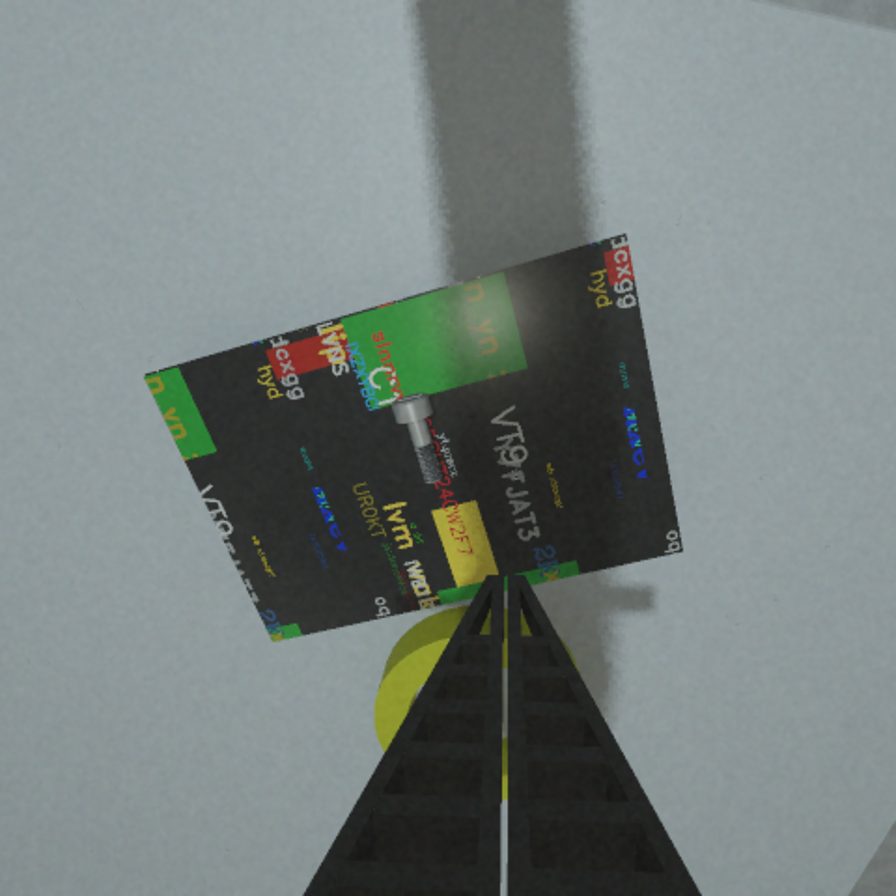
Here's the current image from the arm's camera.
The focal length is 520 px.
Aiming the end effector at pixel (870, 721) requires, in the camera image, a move down.
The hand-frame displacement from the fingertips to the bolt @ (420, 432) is 3.4cm to the left, 0.6cm up and 9.4cm forward.
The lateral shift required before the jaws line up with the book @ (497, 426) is 0.4cm to the left.
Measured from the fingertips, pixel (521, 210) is 16.0cm away.
